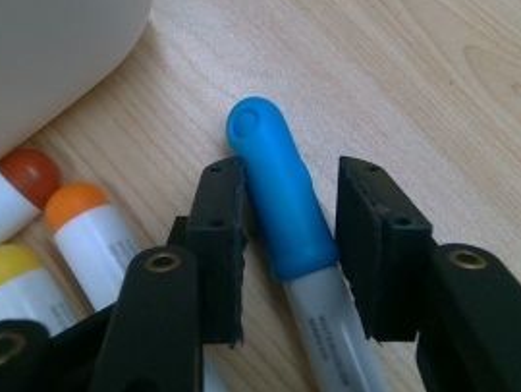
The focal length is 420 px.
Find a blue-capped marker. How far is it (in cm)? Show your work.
Location: (303, 252)
Endpoints: (272, 261), (332, 239)
Size in pixels = √((332 - 272)² + (261 - 239)²) = 64 px
True size ≈ 1.3 cm
Distance = focal length · true size / size in pixels = 420 · 1.3 / 64 = 8.5 cm
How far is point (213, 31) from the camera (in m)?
0.129
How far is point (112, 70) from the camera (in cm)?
12.1
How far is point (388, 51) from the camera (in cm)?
13.4
